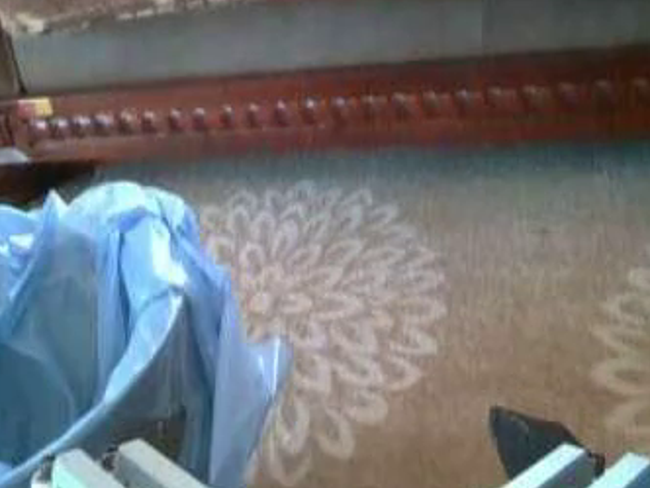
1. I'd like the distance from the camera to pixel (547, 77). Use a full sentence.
In camera coordinates, pixel (547, 77) has a depth of 30.1 inches.
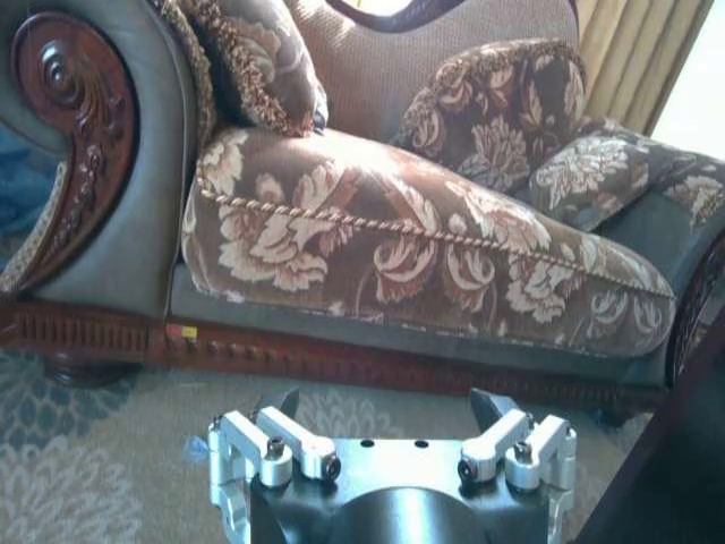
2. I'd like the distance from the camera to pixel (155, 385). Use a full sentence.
In camera coordinates, pixel (155, 385) has a depth of 32.1 inches.
